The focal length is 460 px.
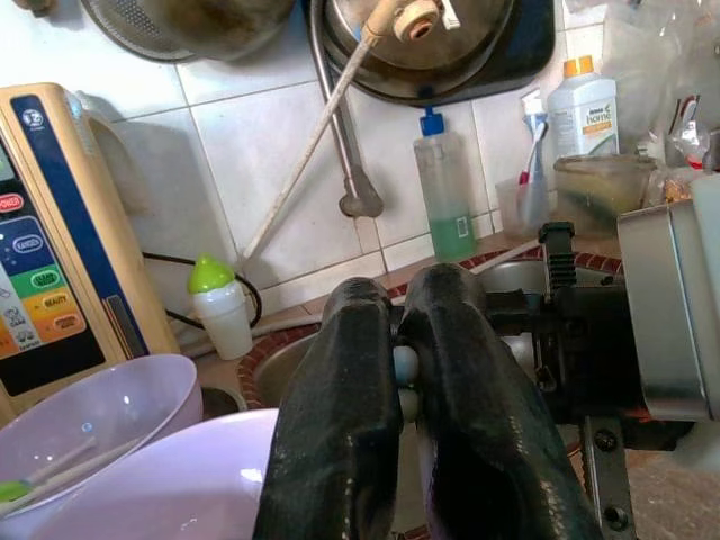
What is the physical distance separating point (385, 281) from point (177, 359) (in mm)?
329

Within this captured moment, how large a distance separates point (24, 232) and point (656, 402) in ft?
1.330

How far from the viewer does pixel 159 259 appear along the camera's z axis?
0.519 metres

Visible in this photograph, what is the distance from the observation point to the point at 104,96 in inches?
19.10

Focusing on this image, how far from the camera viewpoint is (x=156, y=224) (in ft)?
1.716

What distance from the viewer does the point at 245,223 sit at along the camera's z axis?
56.1cm

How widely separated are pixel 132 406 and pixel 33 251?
0.141 m

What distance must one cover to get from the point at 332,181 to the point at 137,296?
29.6 centimetres

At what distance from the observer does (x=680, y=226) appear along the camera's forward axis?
96 millimetres

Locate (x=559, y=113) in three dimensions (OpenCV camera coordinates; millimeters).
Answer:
(281, -226, 648)

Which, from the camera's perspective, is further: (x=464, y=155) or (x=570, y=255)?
(x=464, y=155)

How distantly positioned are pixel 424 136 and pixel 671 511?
0.501 m

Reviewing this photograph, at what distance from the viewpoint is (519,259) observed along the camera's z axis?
598mm

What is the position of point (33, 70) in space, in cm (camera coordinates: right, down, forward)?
(-33.5, -20.3, 45.8)

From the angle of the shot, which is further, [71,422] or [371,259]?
[371,259]

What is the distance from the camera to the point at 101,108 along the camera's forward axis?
1.597ft

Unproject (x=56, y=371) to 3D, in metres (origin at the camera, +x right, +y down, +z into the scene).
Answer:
(-0.246, 0.081, 0.362)

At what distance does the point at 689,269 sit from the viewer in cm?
9.4

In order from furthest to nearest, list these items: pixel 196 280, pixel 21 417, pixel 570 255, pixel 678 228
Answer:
pixel 196 280 → pixel 21 417 → pixel 570 255 → pixel 678 228

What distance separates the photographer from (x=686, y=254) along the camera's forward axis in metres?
0.094

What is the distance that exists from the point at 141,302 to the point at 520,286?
1.470 feet

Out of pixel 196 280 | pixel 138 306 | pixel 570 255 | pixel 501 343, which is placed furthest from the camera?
pixel 196 280

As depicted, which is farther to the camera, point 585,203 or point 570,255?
point 585,203
